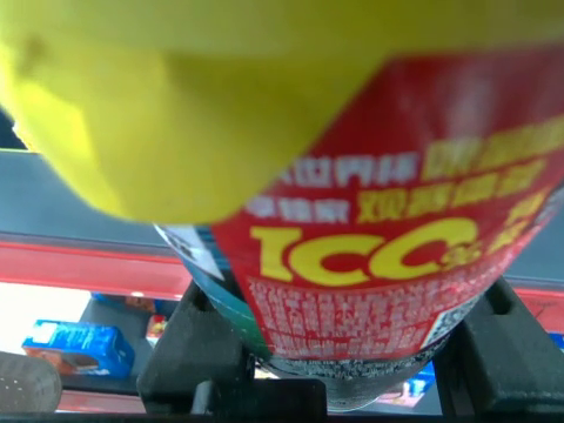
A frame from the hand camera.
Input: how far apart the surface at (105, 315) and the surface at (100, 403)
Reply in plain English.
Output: Approximately 13.9 centimetres.
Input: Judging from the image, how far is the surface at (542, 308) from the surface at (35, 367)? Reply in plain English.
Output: Around 41.8 centimetres, point to point.
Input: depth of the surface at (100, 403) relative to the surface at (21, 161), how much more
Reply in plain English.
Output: It's 21.4 centimetres deeper.
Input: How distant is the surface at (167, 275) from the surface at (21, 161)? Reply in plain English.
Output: Just about 20.7 centimetres.
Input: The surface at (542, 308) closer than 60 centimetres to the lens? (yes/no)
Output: Yes.
